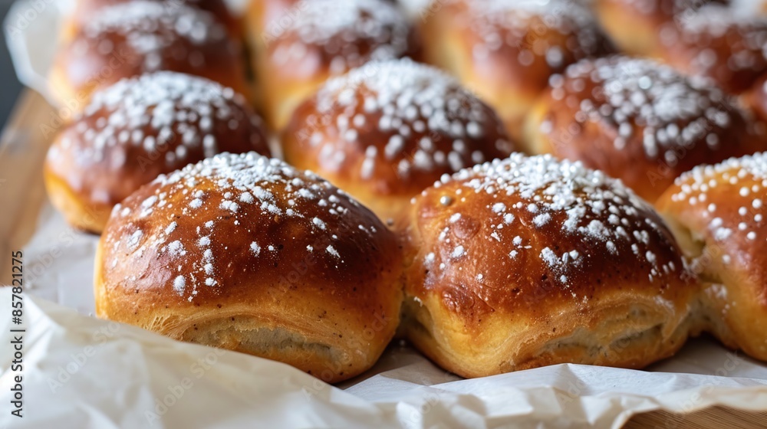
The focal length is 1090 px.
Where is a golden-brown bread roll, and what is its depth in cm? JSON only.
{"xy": [253, 265], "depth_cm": 28.1}
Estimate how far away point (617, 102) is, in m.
0.366
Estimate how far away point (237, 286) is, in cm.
27.8
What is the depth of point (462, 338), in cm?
29.0
